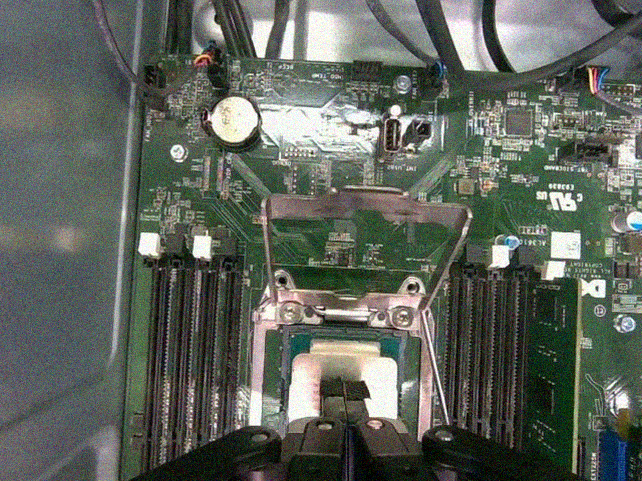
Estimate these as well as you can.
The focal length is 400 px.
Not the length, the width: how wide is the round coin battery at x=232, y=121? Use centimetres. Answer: 2.5
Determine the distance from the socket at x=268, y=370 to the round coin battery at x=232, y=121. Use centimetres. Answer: 10.5
